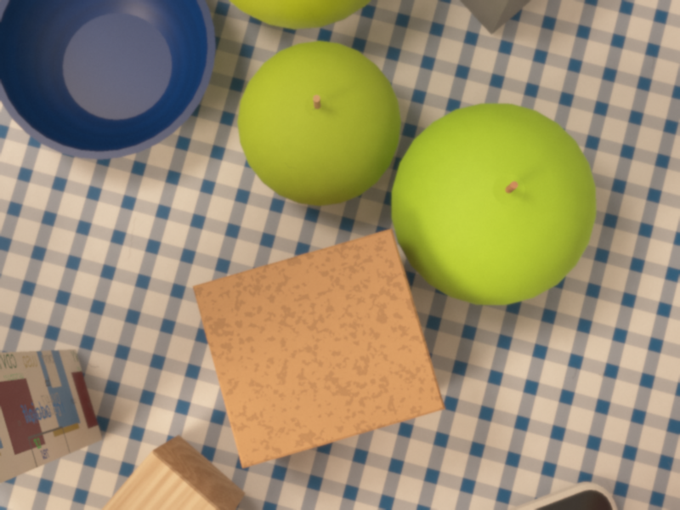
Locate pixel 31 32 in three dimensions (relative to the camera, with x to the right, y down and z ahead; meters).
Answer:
(-0.126, -0.091, 0.379)

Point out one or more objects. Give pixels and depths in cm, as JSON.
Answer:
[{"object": "bowl", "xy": [104, 70], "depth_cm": 38.8}]

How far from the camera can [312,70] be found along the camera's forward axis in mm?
335

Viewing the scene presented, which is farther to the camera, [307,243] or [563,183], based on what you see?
[307,243]

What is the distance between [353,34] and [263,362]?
15.6cm

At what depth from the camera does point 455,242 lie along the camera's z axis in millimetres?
321

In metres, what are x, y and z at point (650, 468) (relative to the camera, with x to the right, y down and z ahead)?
(0.127, 0.087, 0.377)

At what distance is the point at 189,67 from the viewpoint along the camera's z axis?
1.249 ft

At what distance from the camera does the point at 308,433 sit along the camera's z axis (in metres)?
0.31

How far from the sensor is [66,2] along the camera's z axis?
15.10 inches

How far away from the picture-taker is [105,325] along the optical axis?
15.07 inches

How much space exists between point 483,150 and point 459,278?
1.81 inches

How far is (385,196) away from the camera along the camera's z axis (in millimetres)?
387

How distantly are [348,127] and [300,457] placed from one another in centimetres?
13.8

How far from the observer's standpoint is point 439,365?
0.38 metres

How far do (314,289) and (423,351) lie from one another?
0.141 ft

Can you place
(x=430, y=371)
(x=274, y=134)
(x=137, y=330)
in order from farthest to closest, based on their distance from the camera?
(x=137, y=330)
(x=274, y=134)
(x=430, y=371)

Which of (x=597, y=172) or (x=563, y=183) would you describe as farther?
(x=597, y=172)
